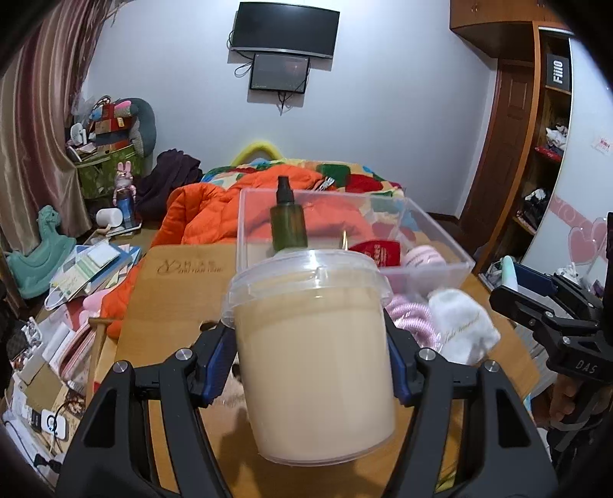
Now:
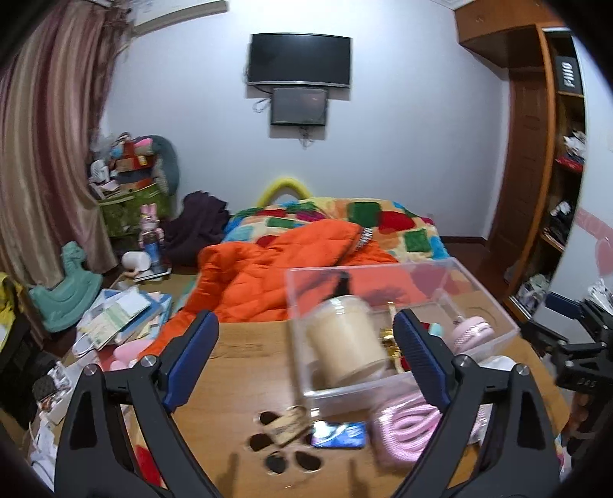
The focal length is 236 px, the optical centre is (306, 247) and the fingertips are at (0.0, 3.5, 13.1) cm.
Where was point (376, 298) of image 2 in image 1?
[331, 231]
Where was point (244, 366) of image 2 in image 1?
[195, 279]
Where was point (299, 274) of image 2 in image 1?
[250, 195]
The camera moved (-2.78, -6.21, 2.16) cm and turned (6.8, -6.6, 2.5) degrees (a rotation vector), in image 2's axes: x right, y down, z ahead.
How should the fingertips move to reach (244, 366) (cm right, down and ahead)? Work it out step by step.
Same point in image 1: (195, 279)
Lens distortion: too large to triangulate
Depth: about 23.5 cm
Right of the camera: about -7.0 cm
Down from the camera: about 13.4 cm
From the fingertips = (right, down, depth) - fingertips = (-7.0, 13.4, 23.5) - (0.0, 3.5, 13.1) = (-7.0, 9.9, 10.4) cm
Would closing now pinch that exact spot? no
